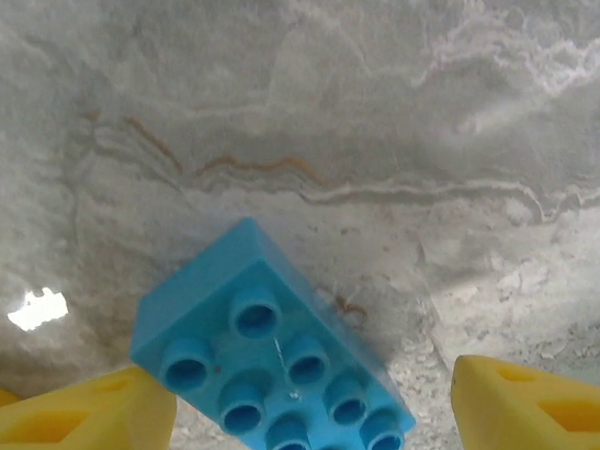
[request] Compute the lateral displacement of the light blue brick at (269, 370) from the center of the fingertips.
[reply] 0.9 cm to the left
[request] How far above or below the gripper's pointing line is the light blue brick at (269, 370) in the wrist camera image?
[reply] 0.6 cm up
